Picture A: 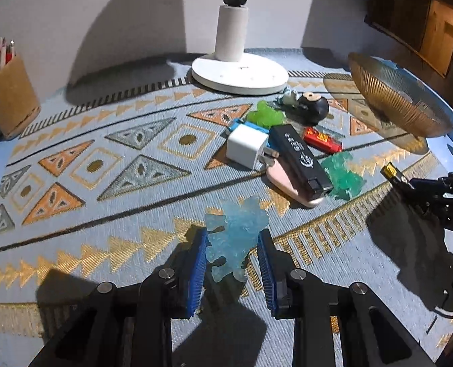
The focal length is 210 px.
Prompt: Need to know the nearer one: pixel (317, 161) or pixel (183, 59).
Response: Pixel (317, 161).

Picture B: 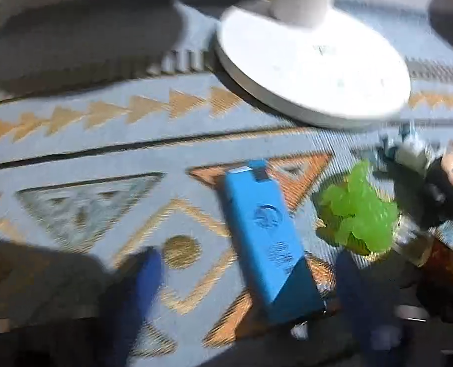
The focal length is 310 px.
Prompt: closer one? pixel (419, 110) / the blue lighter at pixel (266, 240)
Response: The blue lighter at pixel (266, 240).

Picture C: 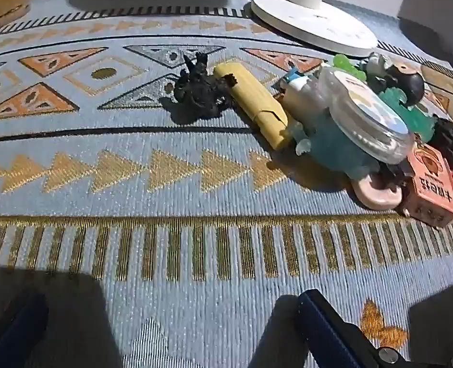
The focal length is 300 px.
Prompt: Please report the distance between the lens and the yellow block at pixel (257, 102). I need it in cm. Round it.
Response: 17 cm.

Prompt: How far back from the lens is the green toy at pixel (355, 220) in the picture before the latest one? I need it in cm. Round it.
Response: 13 cm.

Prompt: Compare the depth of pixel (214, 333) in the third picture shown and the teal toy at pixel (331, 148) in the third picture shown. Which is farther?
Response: The teal toy at pixel (331, 148) in the third picture shown.

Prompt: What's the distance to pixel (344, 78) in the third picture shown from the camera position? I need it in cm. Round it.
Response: 15 cm.

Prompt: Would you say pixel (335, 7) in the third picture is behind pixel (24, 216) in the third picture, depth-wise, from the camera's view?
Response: Yes.

